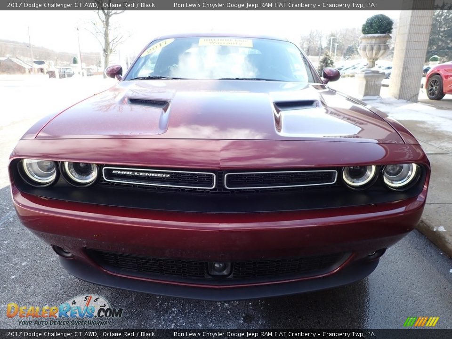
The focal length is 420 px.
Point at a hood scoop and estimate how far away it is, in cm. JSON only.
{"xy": [295, 105], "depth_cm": 215.8}
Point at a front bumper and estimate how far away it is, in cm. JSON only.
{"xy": [218, 241], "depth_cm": 166.0}
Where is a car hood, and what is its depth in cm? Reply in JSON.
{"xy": [220, 114], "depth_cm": 192.6}
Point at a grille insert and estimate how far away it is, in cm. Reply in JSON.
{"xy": [202, 274], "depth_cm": 185.4}
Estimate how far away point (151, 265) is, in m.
1.873
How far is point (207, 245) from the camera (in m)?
1.671
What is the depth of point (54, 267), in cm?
248.7
